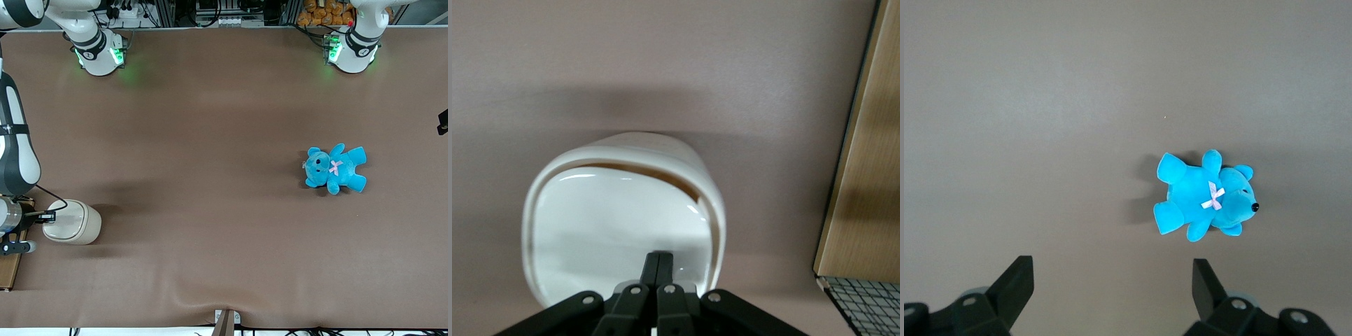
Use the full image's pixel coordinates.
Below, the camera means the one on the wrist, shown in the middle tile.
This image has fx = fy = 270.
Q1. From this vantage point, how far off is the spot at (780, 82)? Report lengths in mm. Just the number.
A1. 272

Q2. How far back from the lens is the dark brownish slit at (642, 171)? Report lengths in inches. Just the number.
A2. 6.2

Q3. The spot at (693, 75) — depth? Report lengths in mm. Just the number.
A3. 273

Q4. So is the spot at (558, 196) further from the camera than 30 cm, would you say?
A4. Nope.

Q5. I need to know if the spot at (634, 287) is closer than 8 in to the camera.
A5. Yep.

